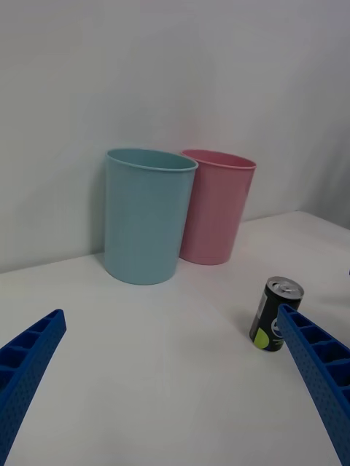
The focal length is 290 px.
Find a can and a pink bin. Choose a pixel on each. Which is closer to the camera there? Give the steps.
Can: pixel (264, 330), depth ≈ 41.1 cm
Pink bin: pixel (220, 190), depth ≈ 55.4 cm
Depths: 41.1 < 55.4
Closer to the camera: can
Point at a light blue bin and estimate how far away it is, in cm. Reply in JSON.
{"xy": [146, 204], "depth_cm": 45.9}
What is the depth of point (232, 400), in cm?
33.9
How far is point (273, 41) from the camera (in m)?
0.675
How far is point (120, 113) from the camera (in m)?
0.527
